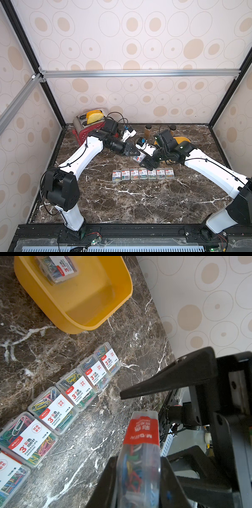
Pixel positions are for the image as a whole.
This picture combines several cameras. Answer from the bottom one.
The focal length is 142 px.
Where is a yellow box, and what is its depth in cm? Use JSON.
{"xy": [89, 300], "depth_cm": 34.5}
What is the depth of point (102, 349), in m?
0.339
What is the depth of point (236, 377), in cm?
10.6
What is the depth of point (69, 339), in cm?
30.2
